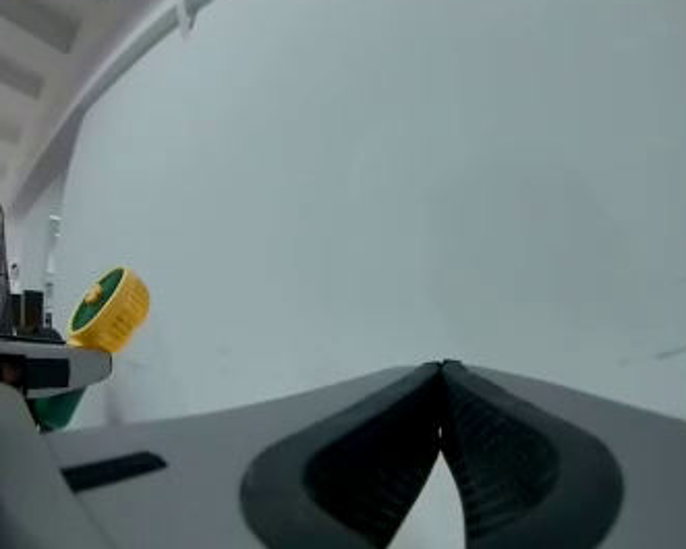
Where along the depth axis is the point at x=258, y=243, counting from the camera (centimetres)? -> Roughly 52 cm
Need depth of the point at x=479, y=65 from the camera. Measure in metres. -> Roughly 0.34 m
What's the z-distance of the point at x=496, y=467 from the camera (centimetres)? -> Roughly 8 cm
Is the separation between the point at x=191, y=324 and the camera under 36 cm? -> No
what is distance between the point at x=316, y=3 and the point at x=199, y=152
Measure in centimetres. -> Roughly 40 cm
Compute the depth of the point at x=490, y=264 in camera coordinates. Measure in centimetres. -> Roughly 33 cm
